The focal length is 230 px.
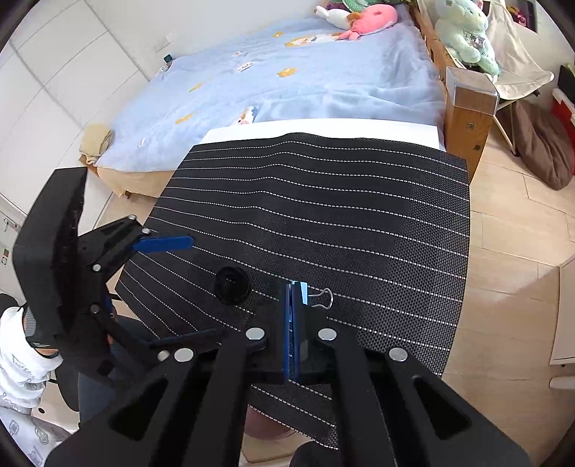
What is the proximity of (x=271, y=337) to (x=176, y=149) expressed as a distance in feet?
2.166

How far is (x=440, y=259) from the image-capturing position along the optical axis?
0.157 metres

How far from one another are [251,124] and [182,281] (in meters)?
0.266

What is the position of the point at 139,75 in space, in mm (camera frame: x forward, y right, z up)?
(1492, -1474, 1581)

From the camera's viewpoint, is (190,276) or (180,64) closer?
(190,276)

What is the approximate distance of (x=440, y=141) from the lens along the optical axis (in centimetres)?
21.9

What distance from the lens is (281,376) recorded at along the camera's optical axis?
0.066 m

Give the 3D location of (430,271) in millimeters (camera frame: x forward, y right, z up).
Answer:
(155, 115, -31)

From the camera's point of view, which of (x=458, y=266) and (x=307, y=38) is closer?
(x=458, y=266)

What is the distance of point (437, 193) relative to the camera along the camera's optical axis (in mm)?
181

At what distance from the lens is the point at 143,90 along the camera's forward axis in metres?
1.202

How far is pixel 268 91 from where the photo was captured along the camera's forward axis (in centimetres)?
52.3

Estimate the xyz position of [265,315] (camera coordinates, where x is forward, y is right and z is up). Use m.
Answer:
(0.092, -0.009, -0.035)

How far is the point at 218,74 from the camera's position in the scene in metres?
0.829

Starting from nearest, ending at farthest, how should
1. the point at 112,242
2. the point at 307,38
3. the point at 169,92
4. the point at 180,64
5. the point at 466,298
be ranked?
the point at 112,242
the point at 466,298
the point at 307,38
the point at 169,92
the point at 180,64

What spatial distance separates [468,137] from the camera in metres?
0.210

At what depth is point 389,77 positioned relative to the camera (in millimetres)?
390

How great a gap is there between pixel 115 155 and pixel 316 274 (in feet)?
3.931

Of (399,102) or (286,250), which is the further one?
(399,102)

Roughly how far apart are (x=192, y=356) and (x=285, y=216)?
0.176 meters

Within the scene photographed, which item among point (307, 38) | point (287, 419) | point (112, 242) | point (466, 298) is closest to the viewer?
point (287, 419)

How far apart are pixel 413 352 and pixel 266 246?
0.531ft
